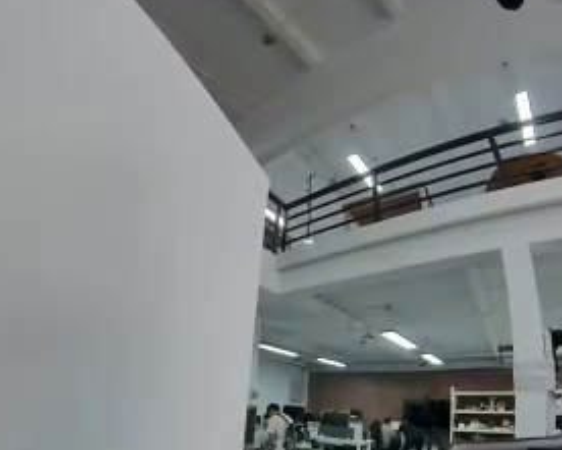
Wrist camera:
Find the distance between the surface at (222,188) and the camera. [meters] Around 1.132 meters.
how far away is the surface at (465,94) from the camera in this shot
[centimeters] Maybe 517.1 centimeters.
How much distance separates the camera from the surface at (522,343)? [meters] Roughly 1.761 meters.
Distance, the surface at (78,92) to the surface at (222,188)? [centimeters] About 55.2 centimeters, straight-line.
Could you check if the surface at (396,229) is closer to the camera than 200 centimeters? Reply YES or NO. NO
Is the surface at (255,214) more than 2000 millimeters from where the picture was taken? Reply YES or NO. NO
